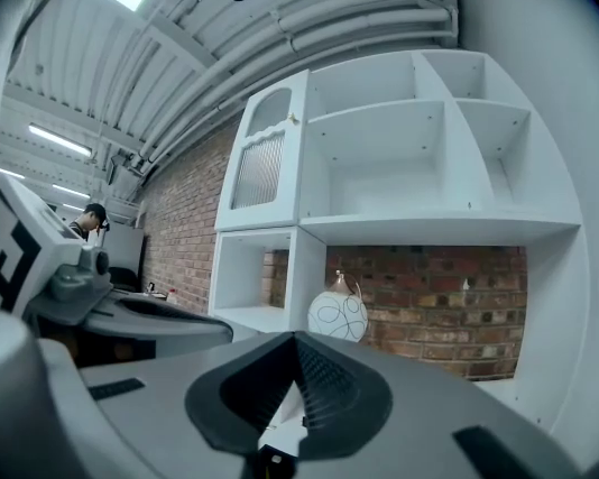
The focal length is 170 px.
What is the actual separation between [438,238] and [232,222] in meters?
0.560

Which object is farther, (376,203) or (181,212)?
(181,212)

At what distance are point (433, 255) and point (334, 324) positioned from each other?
437 mm

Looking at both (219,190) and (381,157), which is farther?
(219,190)

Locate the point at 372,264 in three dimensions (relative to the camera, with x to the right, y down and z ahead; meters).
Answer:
(0.261, 0.086, 0.567)

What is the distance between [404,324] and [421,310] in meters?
0.074

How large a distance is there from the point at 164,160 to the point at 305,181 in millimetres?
2798

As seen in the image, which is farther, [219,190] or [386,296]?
[219,190]

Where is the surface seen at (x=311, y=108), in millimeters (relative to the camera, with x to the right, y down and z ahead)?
(39, -437, 486)

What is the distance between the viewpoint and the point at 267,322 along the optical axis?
403 millimetres

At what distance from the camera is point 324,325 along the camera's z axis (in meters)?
0.300

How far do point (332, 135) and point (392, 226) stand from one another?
34.7cm

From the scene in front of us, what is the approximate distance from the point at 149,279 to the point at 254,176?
77.12 inches

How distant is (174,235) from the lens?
4.373 ft

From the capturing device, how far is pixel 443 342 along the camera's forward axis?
1.288 feet

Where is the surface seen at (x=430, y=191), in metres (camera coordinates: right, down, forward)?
(0.427, -0.163, 0.466)

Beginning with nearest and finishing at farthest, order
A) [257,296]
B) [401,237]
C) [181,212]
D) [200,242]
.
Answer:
[401,237] < [257,296] < [200,242] < [181,212]

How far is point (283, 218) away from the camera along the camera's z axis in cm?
38.6

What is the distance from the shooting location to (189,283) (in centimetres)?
106.6

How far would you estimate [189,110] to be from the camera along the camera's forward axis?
4.141 ft

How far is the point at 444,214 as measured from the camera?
24.9 centimetres

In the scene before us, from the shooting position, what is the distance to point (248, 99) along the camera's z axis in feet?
3.912

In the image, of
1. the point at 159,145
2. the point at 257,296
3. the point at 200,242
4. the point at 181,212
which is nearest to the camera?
the point at 257,296
